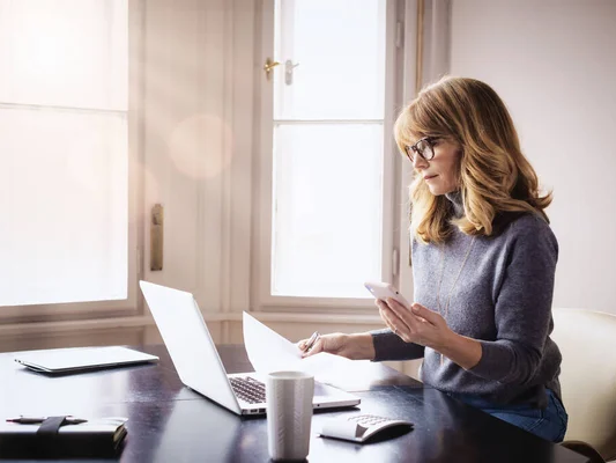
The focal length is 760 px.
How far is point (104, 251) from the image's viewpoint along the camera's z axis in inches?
113

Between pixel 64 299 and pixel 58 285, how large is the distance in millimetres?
55

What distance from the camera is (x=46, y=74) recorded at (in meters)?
2.73

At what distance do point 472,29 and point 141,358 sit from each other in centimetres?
181

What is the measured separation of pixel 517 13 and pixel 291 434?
2.16 metres

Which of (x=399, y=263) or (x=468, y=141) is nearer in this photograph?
(x=468, y=141)

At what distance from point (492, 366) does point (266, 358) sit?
1.59 ft

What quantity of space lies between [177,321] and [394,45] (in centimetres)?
180

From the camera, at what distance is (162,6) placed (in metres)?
2.86

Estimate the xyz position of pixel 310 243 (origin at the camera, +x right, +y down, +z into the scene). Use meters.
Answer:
(0.01, 0.05, 3.07)

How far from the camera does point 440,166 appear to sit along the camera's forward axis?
186 cm

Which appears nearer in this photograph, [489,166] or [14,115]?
[489,166]

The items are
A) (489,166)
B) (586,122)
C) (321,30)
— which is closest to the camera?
(489,166)

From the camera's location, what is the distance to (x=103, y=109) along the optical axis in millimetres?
2824

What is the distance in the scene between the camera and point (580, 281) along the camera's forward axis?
2600mm

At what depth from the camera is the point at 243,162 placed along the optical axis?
2.98 metres

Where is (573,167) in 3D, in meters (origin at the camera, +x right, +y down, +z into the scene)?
(0.92, -0.22, 2.61)

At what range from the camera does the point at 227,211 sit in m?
2.98

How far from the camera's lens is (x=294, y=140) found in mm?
3038

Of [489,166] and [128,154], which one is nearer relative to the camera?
[489,166]

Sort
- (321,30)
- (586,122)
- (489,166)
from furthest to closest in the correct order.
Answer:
1. (321,30)
2. (586,122)
3. (489,166)

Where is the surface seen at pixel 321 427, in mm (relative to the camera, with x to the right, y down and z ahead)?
(24, 340, 1320)

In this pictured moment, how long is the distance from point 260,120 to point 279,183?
0.85ft
